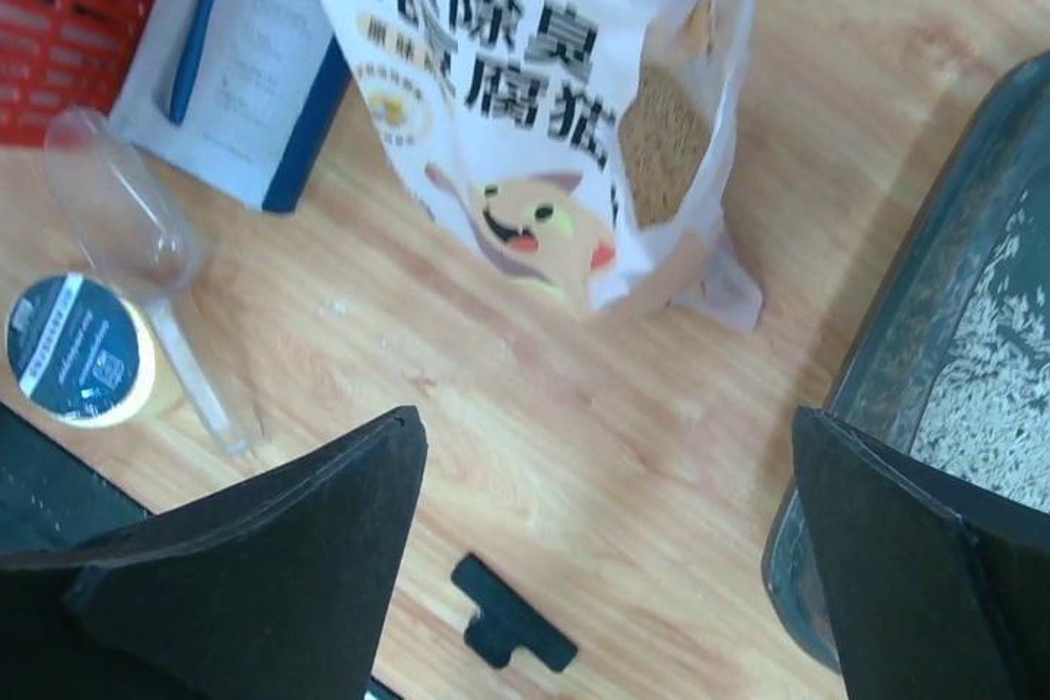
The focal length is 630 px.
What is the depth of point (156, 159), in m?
0.42
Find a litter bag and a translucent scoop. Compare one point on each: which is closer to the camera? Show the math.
Litter bag: pixel (551, 102), depth ≈ 22.1 cm
Translucent scoop: pixel (139, 241), depth ≈ 40.3 cm
Depths: 22.1 < 40.3
Answer: litter bag
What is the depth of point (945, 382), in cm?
37.8
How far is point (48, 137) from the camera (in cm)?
38.3
